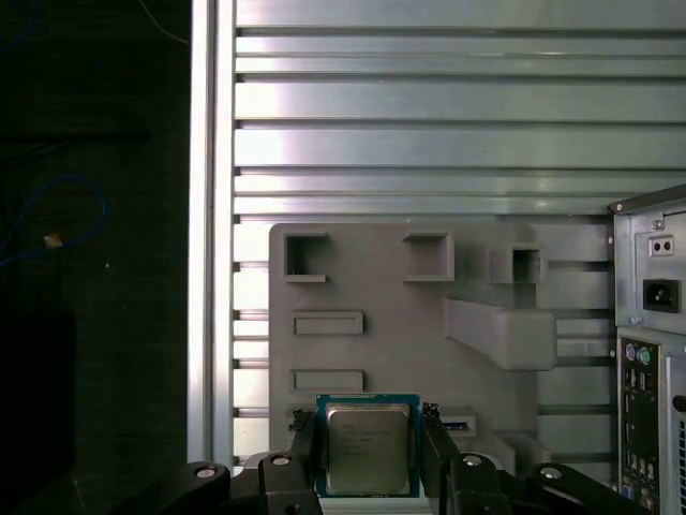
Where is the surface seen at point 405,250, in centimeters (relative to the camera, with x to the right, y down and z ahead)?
(5.1, -1.0, 34.5)

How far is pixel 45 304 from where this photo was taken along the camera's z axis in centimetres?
119.3

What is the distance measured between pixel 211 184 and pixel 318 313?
0.144 meters

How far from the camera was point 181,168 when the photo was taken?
1209mm

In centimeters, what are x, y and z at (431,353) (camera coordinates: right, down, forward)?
(7.1, 7.4, 34.3)

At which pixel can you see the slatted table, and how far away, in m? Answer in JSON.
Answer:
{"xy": [429, 107], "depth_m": 0.357}

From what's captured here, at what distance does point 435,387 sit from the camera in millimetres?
343

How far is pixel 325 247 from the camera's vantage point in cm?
34.5

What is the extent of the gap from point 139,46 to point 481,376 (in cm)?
133.1

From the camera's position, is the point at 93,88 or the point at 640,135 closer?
the point at 640,135

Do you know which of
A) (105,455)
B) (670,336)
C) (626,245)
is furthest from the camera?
(105,455)

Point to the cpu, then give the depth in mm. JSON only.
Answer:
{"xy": [367, 456], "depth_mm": 146}

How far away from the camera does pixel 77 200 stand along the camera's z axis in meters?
1.208

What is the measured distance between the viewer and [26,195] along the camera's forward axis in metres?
1.204

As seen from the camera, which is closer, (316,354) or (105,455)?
(316,354)

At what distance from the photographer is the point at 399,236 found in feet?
1.134

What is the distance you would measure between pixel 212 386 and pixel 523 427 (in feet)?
0.848

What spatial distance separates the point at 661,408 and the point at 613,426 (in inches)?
2.67

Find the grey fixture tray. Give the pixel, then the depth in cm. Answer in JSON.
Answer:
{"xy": [375, 269], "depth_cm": 34.5}

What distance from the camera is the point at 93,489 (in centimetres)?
118.0
